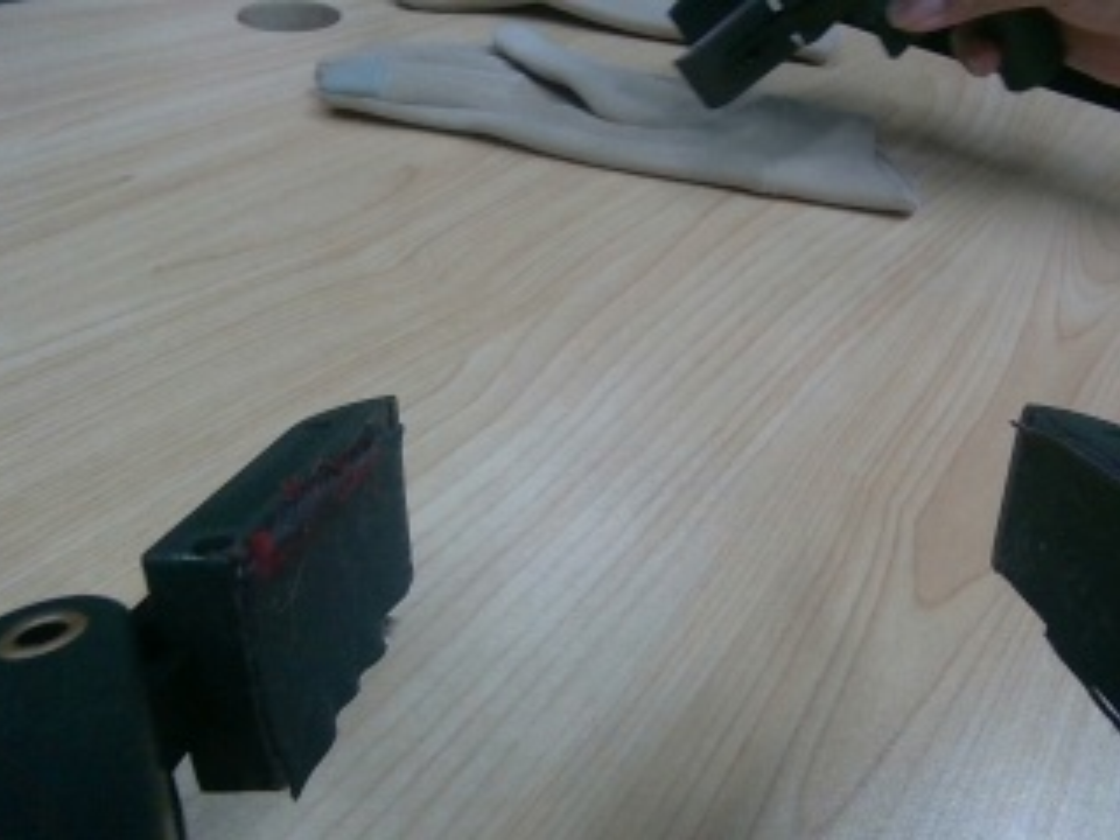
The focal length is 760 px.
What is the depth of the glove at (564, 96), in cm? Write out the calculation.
Real span ≈ 22.4 cm
Edge pixels: (361, 52), (894, 168)
Apparent span = √((894 - 361)² + (168 - 52)²) = 545 px
Distance from the camera = focal length · real span / apparent span = 760 · 22.4 / 545 = 31.2 cm
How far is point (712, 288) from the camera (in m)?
0.245
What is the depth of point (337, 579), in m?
0.079
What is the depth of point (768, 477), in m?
0.188
